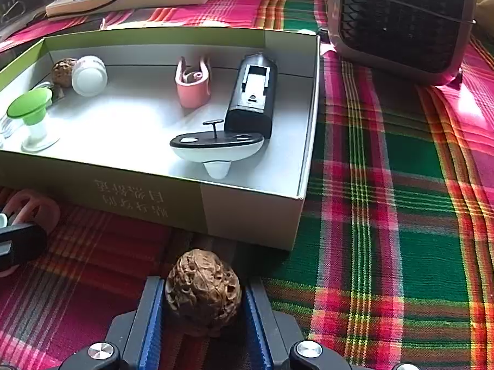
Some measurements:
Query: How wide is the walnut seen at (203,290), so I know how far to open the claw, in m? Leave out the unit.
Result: 0.026
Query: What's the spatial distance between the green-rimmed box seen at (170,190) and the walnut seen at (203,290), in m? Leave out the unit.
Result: 0.044
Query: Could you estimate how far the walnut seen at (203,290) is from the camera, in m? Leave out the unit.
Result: 0.101
